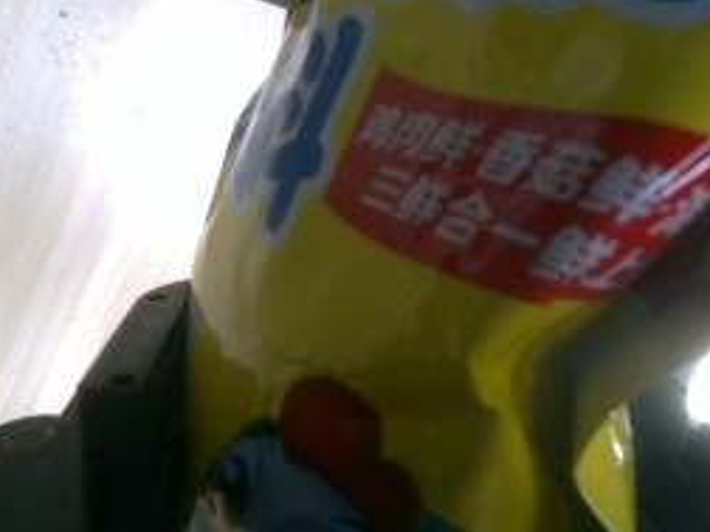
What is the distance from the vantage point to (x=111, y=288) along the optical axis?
11.57 inches

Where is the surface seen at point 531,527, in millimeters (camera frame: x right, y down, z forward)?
(17, 25, 59)

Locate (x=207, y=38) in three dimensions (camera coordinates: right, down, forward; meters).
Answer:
(-0.067, -0.102, 0.272)

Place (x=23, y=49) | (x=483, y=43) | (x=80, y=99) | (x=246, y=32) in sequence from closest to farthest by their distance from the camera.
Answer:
(x=483, y=43) → (x=23, y=49) → (x=80, y=99) → (x=246, y=32)

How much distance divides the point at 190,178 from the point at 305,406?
0.278 metres

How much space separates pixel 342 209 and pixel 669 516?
0.171ft

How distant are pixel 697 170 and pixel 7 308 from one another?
236 millimetres

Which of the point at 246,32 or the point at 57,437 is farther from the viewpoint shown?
the point at 246,32

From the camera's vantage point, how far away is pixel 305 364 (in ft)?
0.205

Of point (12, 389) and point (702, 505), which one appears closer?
point (702, 505)

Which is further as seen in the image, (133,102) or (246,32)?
(246,32)

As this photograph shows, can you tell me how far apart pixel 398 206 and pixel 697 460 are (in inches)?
1.77

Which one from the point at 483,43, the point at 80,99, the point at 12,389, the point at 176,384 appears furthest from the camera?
the point at 12,389

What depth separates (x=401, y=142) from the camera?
59 mm

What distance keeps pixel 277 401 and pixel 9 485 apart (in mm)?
28

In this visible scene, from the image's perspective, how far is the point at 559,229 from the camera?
0.053m

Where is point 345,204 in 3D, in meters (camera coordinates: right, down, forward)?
(-0.001, -0.006, 0.061)

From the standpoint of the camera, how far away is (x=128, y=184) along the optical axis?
10.49 inches

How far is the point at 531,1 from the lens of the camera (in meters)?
0.053

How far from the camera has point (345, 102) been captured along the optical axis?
0.062 metres

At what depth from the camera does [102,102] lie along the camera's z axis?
22.4 centimetres

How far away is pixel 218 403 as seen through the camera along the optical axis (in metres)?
0.072

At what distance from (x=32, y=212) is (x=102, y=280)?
7.5cm
